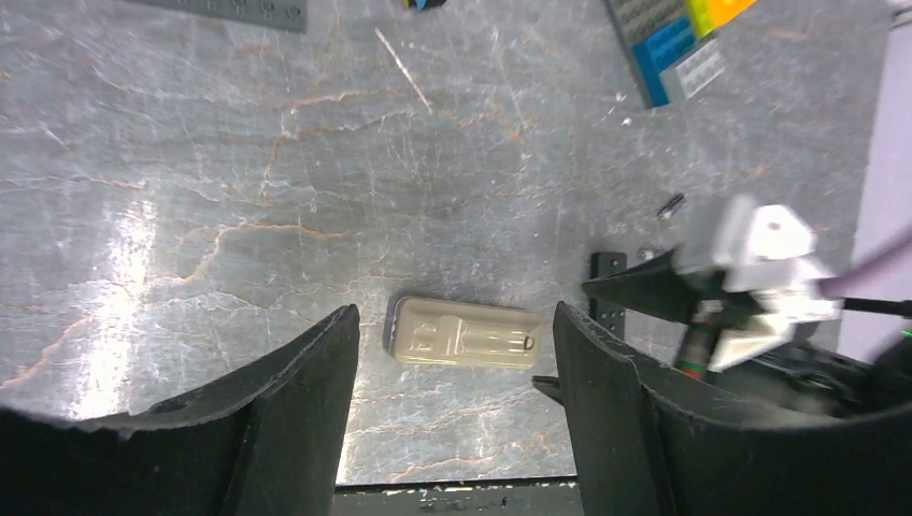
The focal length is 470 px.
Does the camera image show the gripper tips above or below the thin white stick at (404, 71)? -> below
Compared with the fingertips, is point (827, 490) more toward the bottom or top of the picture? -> bottom
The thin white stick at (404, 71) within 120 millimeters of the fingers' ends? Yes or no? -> no
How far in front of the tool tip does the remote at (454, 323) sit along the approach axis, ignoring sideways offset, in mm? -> 109 millimeters
